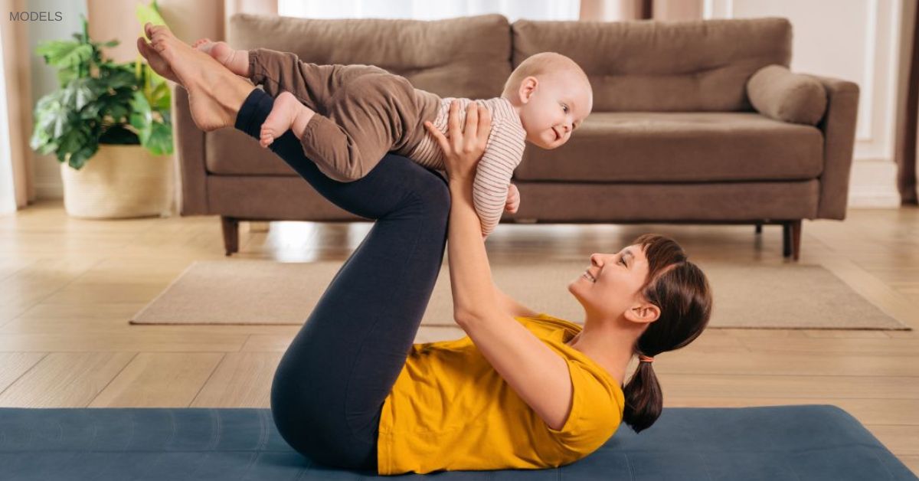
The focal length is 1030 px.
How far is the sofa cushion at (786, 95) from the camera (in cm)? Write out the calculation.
Opposite edges: (746, 82), (826, 109)
Actual size ≈ 30.9 cm
Size in pixels = √((826 - 746)² + (109 - 82)²) = 84 px
Distance = focal length · actual size / size in pixels = 1030 · 30.9 / 84 = 378.9 cm
